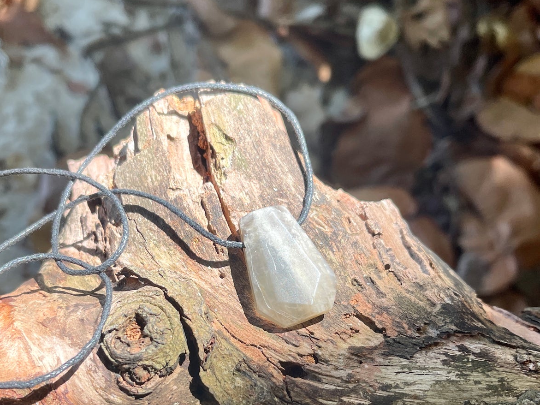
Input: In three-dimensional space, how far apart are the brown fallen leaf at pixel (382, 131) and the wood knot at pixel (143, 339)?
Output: 8.2 in.
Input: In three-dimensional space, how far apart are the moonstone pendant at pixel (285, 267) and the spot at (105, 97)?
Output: 7.0 in.
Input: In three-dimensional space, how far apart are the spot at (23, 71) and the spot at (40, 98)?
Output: 0.5 in.
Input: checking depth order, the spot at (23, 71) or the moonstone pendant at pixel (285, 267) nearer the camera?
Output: The moonstone pendant at pixel (285, 267).
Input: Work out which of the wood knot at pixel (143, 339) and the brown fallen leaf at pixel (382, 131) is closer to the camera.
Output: The wood knot.
